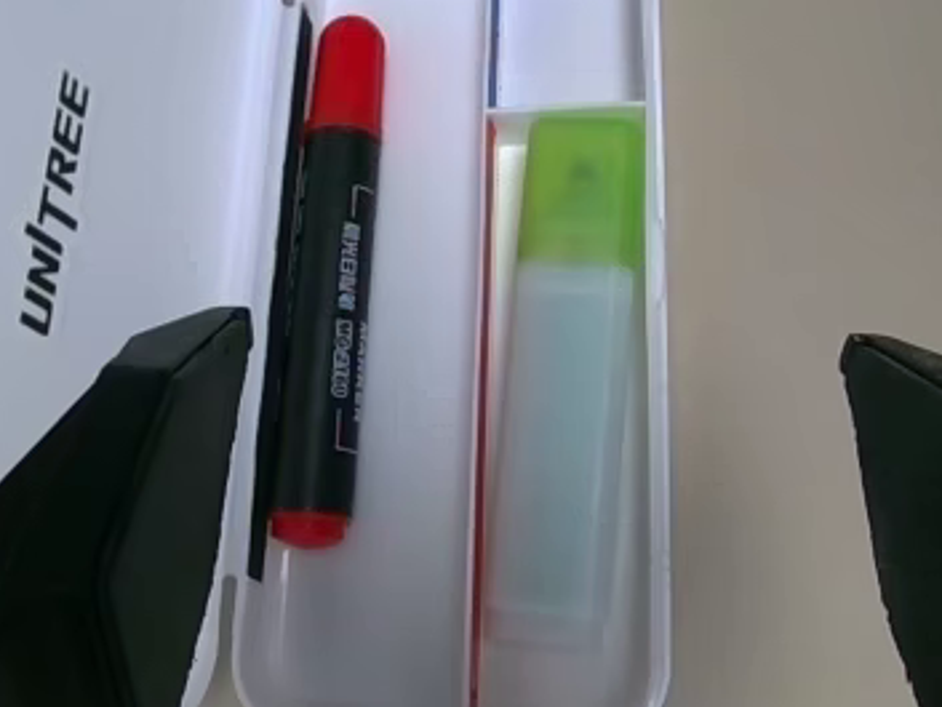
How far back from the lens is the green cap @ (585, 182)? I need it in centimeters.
23 cm
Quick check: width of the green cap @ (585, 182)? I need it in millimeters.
26 mm
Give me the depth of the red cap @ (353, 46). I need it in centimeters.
25 cm
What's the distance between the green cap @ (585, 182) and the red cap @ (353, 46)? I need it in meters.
0.07 m
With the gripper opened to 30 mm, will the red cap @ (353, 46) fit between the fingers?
Yes
